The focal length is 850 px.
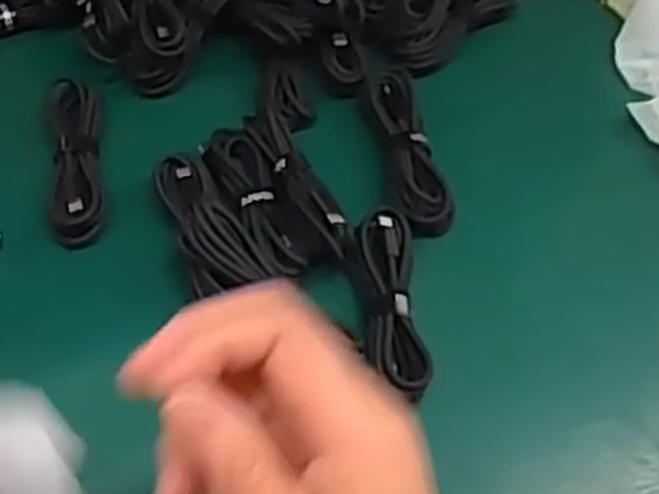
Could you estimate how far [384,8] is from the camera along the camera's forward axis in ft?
1.93

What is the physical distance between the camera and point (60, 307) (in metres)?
0.45

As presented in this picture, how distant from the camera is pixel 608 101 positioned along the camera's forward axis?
625 millimetres

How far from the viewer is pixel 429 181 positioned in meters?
0.53

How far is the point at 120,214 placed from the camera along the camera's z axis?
479 millimetres

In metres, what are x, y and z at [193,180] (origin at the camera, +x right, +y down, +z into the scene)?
(-0.079, -0.038, 0.486)

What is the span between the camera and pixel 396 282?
479 mm

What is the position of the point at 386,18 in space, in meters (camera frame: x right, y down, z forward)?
(0.031, -0.150, 0.585)

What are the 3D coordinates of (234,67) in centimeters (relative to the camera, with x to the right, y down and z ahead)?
(-6.5, -12.0, 56.9)

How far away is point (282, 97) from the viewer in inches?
21.52

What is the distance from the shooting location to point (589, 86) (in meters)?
0.63

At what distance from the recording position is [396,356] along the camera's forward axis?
1.494 feet
